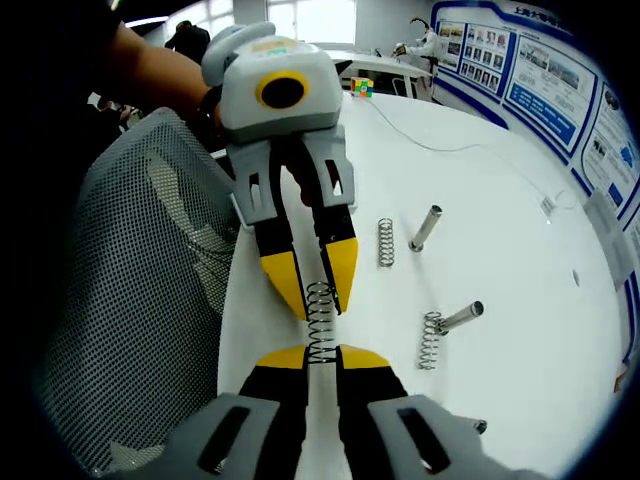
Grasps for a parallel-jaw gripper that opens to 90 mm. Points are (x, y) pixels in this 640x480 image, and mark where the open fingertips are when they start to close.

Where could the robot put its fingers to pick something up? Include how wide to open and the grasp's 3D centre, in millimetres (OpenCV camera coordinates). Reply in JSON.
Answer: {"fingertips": [[449, 302], [463, 337]], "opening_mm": 33, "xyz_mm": [108, 60, 140]}

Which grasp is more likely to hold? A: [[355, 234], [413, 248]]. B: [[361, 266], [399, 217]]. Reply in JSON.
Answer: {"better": "B", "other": "slips"}

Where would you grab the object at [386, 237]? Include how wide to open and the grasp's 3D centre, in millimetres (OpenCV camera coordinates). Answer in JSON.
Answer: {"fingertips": [[372, 264], [395, 221]], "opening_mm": 64, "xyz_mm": [64, -6, 212]}

